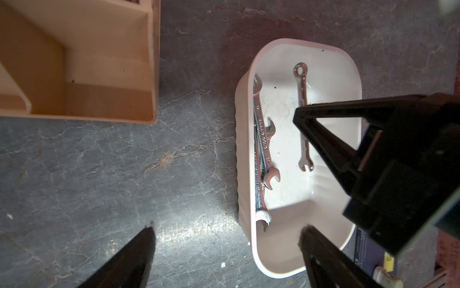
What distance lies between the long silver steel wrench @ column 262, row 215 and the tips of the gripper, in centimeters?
15.0 centimeters
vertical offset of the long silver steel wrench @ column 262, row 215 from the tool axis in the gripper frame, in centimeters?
10.1 centimeters down
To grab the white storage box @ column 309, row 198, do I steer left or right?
Right
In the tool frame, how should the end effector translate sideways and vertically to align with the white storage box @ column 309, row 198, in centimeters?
13.7 centimeters right, then 11.3 centimeters down
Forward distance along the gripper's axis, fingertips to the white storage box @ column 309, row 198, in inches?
5.5 inches
